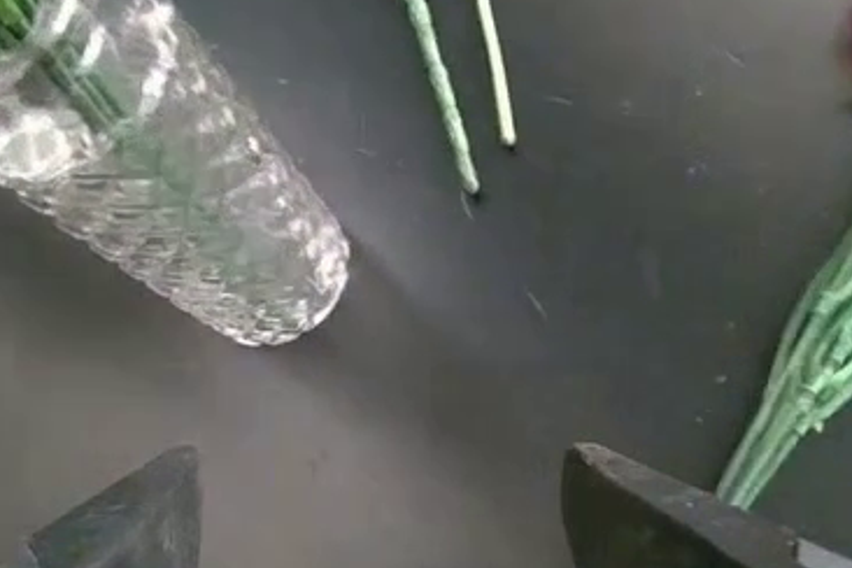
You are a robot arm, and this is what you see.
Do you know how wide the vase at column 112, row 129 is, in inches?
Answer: Probably around 1.9 in.
